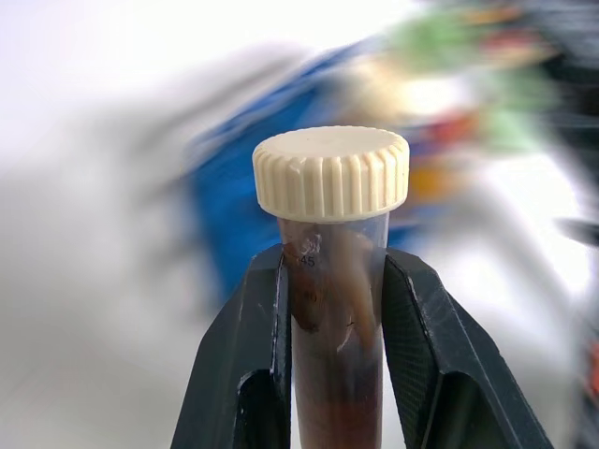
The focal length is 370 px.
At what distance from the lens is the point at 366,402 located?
94mm

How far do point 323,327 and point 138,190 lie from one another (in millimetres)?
166

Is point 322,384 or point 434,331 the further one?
point 322,384

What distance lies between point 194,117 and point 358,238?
0.212m

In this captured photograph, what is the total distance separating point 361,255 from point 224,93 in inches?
9.44

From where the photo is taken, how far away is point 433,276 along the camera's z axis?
0.077m

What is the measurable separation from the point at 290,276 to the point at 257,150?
2.9 centimetres

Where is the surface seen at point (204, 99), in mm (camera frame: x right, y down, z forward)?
(-69, -92, 268)

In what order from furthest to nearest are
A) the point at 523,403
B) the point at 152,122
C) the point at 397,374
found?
1. the point at 152,122
2. the point at 397,374
3. the point at 523,403

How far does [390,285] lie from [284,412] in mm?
36

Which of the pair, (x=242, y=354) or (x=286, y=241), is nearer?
(x=242, y=354)

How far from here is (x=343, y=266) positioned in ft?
0.256

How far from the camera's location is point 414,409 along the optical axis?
66mm

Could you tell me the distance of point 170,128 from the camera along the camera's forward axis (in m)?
0.242

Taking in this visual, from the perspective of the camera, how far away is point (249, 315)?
68 millimetres

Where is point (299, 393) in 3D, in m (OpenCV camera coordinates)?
(0.000, 0.044, 0.097)

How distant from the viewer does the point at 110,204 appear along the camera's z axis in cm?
20.0

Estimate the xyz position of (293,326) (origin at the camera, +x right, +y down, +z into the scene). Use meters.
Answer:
(-0.001, 0.024, 0.087)

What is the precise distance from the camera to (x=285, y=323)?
71mm

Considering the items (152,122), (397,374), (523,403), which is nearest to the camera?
(523,403)

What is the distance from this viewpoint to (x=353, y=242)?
76 mm

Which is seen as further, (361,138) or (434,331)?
(361,138)
